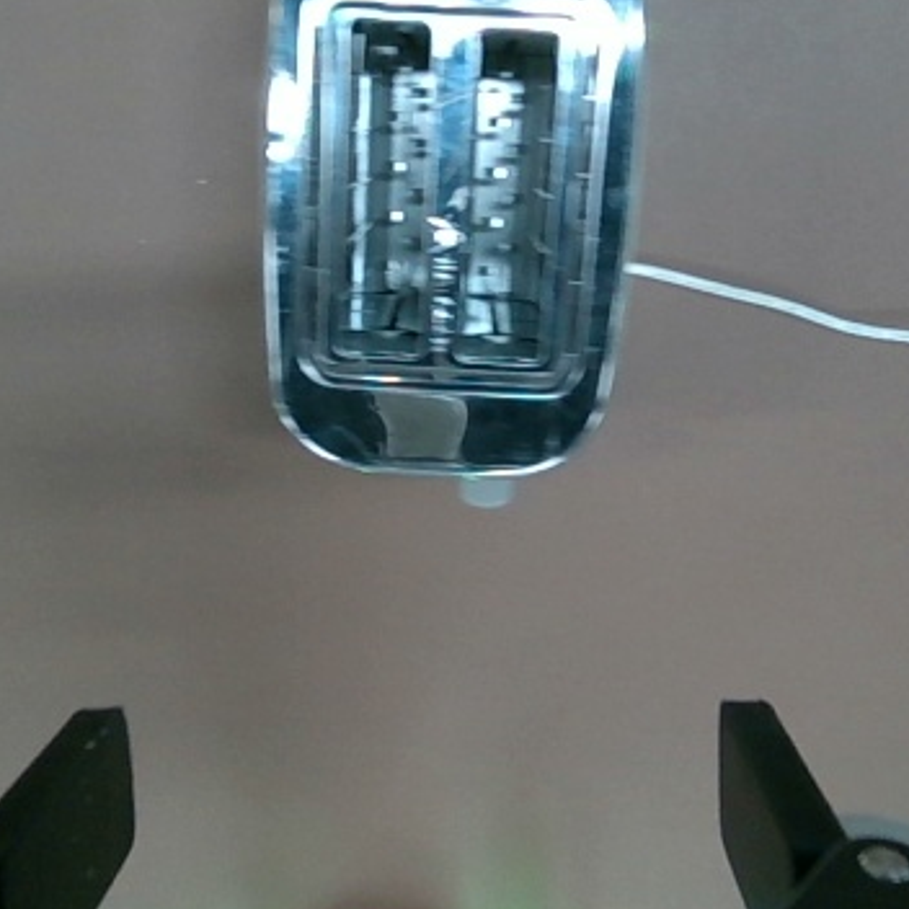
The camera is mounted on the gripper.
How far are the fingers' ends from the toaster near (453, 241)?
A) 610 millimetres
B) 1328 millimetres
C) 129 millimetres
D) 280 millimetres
D
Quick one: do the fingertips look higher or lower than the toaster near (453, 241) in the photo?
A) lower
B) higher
A
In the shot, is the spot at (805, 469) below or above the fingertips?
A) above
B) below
A
